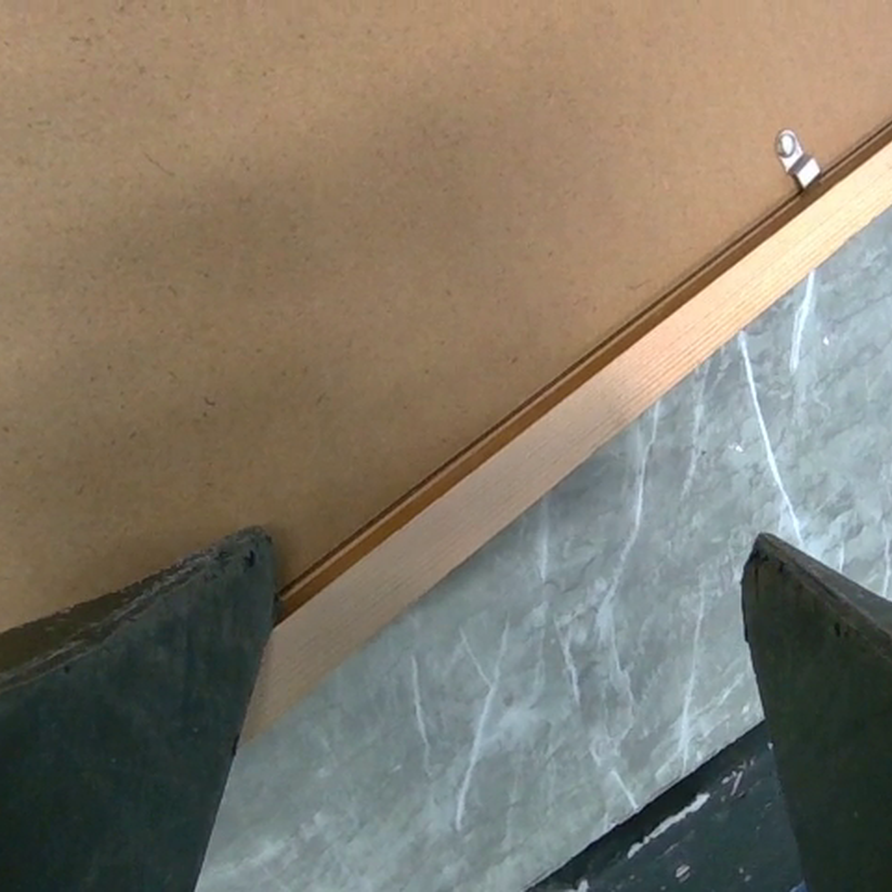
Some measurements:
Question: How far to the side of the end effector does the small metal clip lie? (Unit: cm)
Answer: right 7.3

